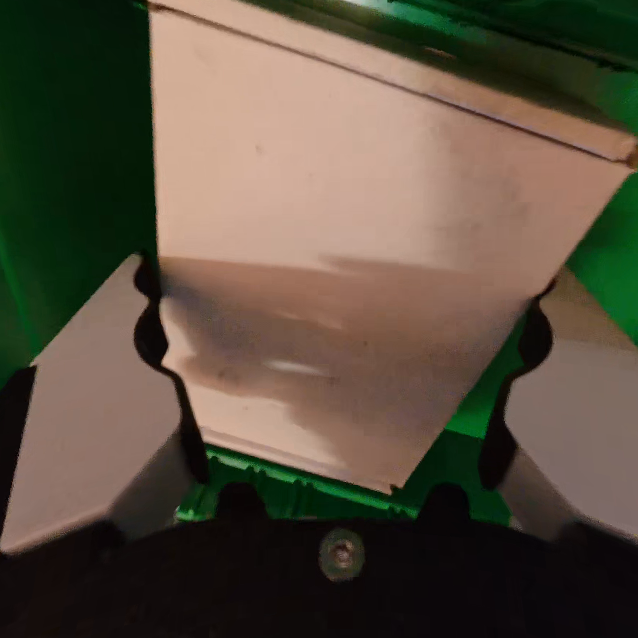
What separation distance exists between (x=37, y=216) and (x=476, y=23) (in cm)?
13.5

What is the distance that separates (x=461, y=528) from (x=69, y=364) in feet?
0.263

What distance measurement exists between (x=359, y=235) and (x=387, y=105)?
3.2 cm

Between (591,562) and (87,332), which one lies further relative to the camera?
(87,332)

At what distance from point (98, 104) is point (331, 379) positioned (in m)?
0.108

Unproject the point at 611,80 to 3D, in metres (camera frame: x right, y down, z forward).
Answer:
(0.090, -0.073, 0.109)

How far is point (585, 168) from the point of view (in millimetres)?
78

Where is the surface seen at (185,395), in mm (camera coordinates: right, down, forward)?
(-25, 14, 80)

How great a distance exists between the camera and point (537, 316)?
3.75 inches

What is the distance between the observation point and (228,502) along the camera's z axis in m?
0.063

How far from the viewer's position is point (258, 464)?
0.649 ft

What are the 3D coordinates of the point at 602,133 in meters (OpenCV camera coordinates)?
(0.058, -0.038, 0.073)

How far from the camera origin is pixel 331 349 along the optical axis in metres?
0.129

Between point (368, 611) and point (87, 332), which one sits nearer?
point (368, 611)

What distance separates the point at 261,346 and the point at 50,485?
73 mm

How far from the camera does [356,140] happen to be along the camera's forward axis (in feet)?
0.278

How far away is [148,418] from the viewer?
2.98 inches

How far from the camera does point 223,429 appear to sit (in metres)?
0.171

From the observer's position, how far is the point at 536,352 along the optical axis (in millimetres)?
94

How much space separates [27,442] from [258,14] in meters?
0.088
